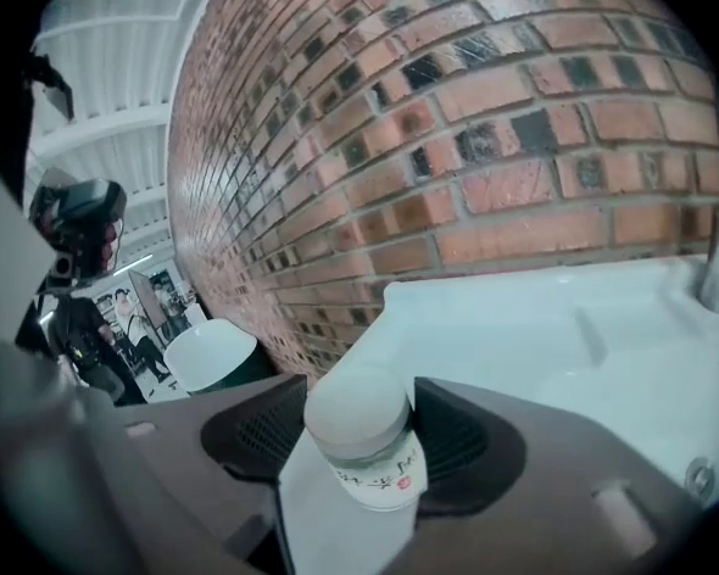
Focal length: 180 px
Query: Guess how far the spot at [199, 264] is from the lens.
Result: approximately 1510 millimeters
Query: Guess how far the spot at [267, 156] is from the lens.
Result: approximately 358 millimeters
Query: Guess how far the spot at [411, 234] is from the lens.
Result: approximately 270 millimeters
Query: Guess how far the spot at [268, 135] is from the lens.
Result: approximately 326 millimeters
Query: Guess how far the spot at [472, 236] is from the lens.
Result: approximately 222 millimeters
Query: Guess how far the spot at [366, 243] is from the lens.
Result: approximately 324 millimeters
